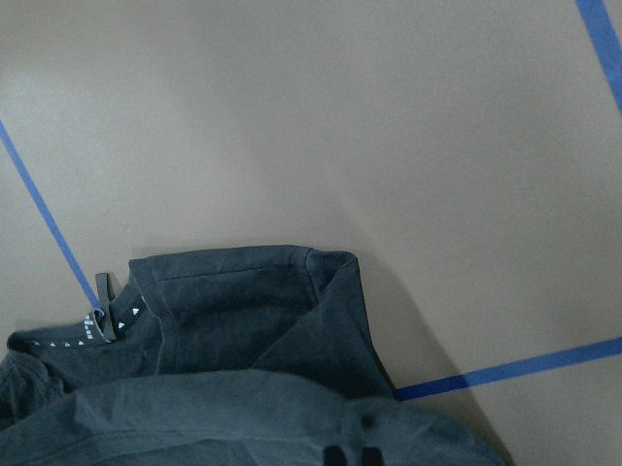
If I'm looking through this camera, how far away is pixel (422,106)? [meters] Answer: 0.248 m
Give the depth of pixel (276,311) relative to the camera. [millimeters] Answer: 312 mm
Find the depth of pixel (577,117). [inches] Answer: 8.7 in
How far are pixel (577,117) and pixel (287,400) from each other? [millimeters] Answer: 205 mm
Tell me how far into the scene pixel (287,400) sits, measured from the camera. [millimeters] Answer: 234 mm
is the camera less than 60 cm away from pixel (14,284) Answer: yes
